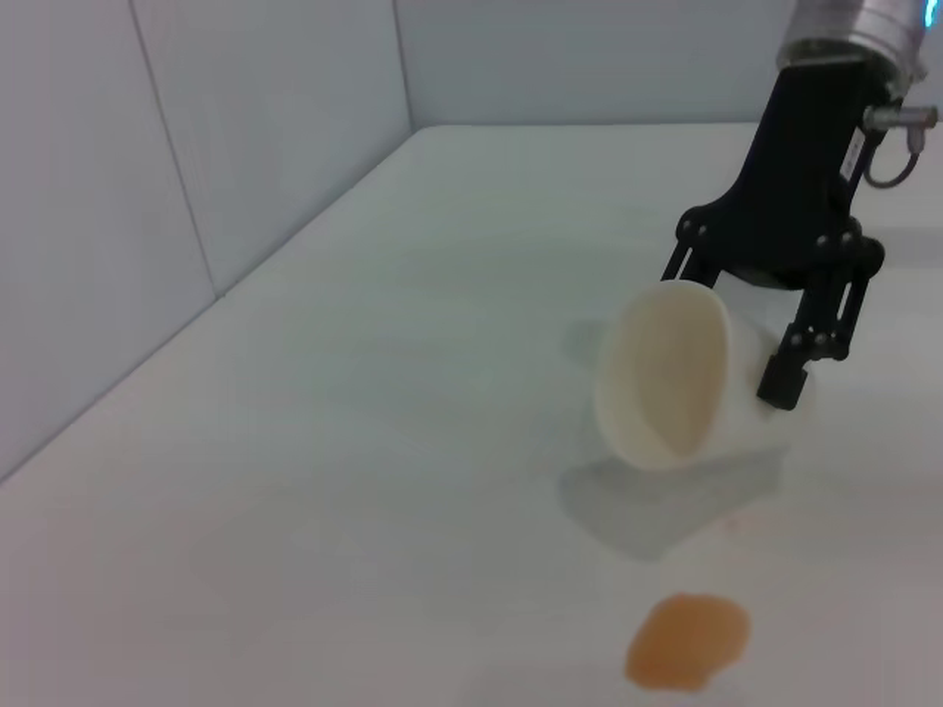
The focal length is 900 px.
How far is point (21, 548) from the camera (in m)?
0.448
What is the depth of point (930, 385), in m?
0.481
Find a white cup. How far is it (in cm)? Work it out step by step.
Location: (682, 364)
Opposite edges: (639, 468), (747, 322)
Span in the image = √((747 - 639)² + (468 - 322)²) = 182 px
Actual span ≈ 7.9 cm
Distance from the camera = focal length × actual span / span in the image = 900 × 7.9 / 182 = 39.1 cm
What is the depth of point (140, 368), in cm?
59.0
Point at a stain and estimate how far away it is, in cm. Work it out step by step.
Location: (693, 637)
Opposite edges: (634, 639), (744, 646)
Span in the image = √((744 - 634)² + (646 - 639)²) = 110 px
Actual span ≈ 4.2 cm
Distance from the camera = focal length × actual span / span in the image = 900 × 4.2 / 110 = 34.4 cm
